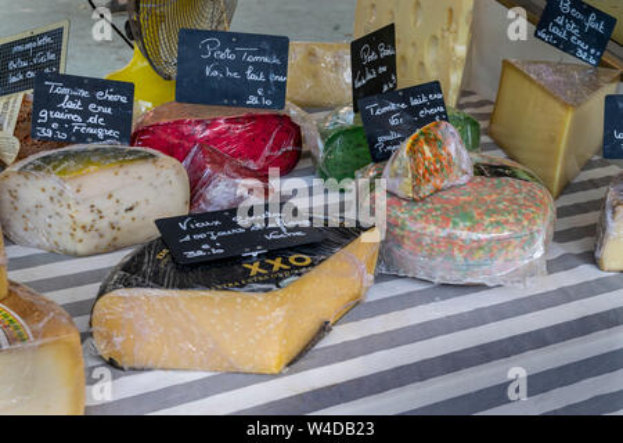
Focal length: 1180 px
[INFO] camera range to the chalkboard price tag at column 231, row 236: 1.07 m
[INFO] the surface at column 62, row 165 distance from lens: 1.16 m
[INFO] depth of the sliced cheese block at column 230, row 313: 0.99 m
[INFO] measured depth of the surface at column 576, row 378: 1.10 m
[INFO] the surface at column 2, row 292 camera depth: 1.02 m
